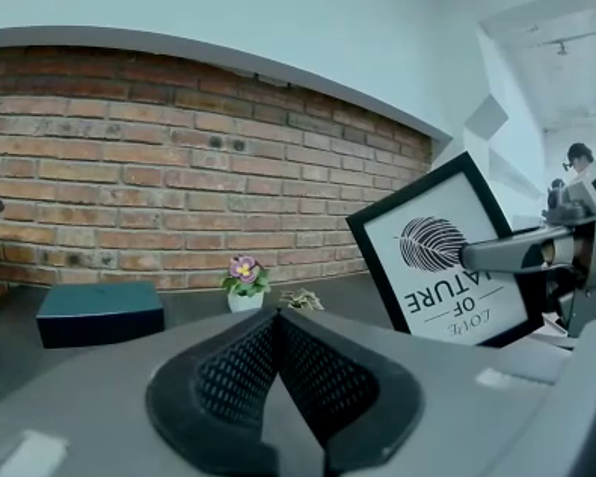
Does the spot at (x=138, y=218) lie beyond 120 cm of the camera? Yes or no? no
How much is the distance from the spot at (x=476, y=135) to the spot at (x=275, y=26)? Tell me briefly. roughly 119.3 cm
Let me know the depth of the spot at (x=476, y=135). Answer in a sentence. It's 101.9 cm away.
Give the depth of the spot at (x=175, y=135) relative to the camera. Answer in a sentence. The spot at (x=175, y=135) sits about 51.6 cm away.
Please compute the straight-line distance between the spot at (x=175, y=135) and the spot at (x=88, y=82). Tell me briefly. approx 29.2 cm
